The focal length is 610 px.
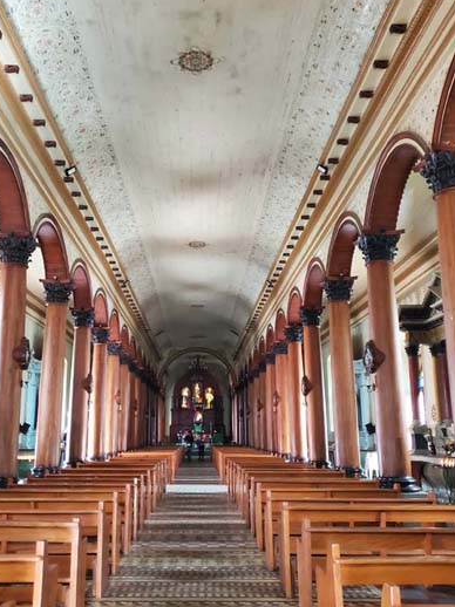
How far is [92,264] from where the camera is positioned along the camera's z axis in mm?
13781

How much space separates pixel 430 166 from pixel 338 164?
361 centimetres

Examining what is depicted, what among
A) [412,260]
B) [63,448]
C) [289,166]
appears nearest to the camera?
[289,166]

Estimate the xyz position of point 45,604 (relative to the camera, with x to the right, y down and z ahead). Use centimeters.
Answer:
(-90, 148, 304)

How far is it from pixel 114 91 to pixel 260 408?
1581cm

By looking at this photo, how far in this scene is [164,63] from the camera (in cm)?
788

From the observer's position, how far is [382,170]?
806 cm

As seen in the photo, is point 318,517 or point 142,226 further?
point 142,226

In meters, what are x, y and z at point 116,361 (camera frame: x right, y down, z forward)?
(-3.30, 1.72, 18.23)

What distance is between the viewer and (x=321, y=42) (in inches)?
289

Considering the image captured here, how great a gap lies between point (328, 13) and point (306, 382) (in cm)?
853

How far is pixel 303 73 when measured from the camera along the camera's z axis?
8.01 metres

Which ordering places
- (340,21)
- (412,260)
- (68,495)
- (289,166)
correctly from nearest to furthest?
1. (68,495)
2. (340,21)
3. (289,166)
4. (412,260)

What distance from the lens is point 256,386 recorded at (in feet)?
79.2

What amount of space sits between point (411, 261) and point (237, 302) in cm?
956

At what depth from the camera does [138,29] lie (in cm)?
712

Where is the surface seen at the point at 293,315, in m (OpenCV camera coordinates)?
(1.67, 0.31, 15.62)

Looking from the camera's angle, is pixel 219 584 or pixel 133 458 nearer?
pixel 219 584

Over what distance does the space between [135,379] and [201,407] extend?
49.4 feet

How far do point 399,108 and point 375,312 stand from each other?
2.76 meters

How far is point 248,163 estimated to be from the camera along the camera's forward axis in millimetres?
10864

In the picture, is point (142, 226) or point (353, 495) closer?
point (353, 495)

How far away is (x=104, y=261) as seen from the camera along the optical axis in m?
15.1
